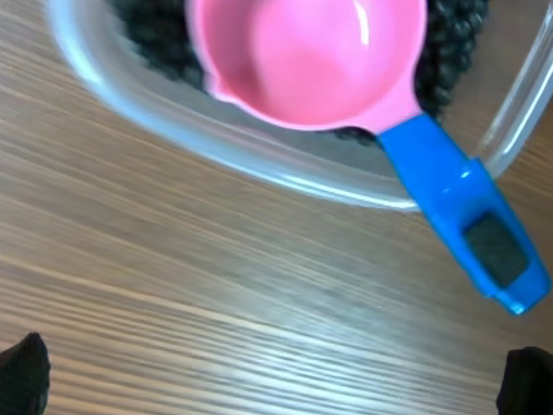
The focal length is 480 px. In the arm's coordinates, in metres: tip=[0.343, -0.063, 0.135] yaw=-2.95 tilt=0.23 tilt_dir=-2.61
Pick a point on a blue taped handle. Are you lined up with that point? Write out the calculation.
Blue taped handle: at (446, 180)
Going straight down, the gripper lands at: (217, 162)
Error right in the image ≈ 0.066 m
Error up in the image ≈ 0.016 m, after correcting for the viewing angle (in raw pixels, the point is below the landing spot)
Image right, in the arm's axes = (cos(yaw), sin(yaw)) = (cos(-2.95), sin(-2.95)) = (-0.982, -0.190)
Image up, in the arm's axes = (-sin(yaw), cos(yaw)) = (0.190, -0.982)
Move = error right × image right + error up × image up = 0.066 × (-0.982, -0.190) + 0.016 × (0.190, -0.982) = (-0.062, -0.028) m
New position = tip + move = (0.343, -0.063) + (-0.062, -0.028) = (0.281, -0.091) m
Length of the move = √((-0.062)² + (-0.028)²) = 0.068 m
Lined up (within 0.02 m)? 0.068 ≥ 0.02, so no
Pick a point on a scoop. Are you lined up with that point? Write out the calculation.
Scoop: at (305, 9)
Going straight down, the gripper lands at: (217, 162)
Error right in the image ≈ 0.030 m
Error up in the image ≈ 0.067 m
Image right, in the arm's axes = (cos(yaw), sin(yaw)) = (cos(-2.95), sin(-2.95)) = (-0.982, -0.190)
Image up, in the arm's axes = (-sin(yaw), cos(yaw)) = (0.190, -0.982)
Move = error right × image right + error up × image up = 0.030 × (-0.982, -0.190) + 0.067 × (0.190, -0.982) = (-0.017, -0.071) m
New position = tip + move = (0.343, -0.063) + (-0.017, -0.071) = (0.326, -0.134) m
Length of the move = √((-0.017)² + (-0.071)²) = 0.073 m
Lined up (within 0.02 m)? 0.073 ≥ 0.02, so no
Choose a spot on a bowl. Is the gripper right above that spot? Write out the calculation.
Bowl: at (324, 165)
Going straight down, the gripper lands at: (217, 162)
Error right in the image ≈ 0.031 m
Error up in the image ≈ 0.017 m
Image right, in the arm's axes = (cos(yaw), sin(yaw)) = (cos(-2.95), sin(-2.95)) = (-0.982, -0.190)
Image up, in the arm's axes = (-sin(yaw), cos(yaw)) = (0.190, -0.982)
Move = error right × image right + error up × image up = 0.031 × (-0.982, -0.190) + 0.017 × (0.190, -0.982) = (-0.027, -0.023) m
New position = tip + move = (0.343, -0.063) + (-0.027, -0.023) = (0.316, -0.086) m
Length of the move = √((-0.027)² + (-0.023)²) = 0.035 m
Lined up (within 0.02 m)? 0.035 ≥ 0.02, so no
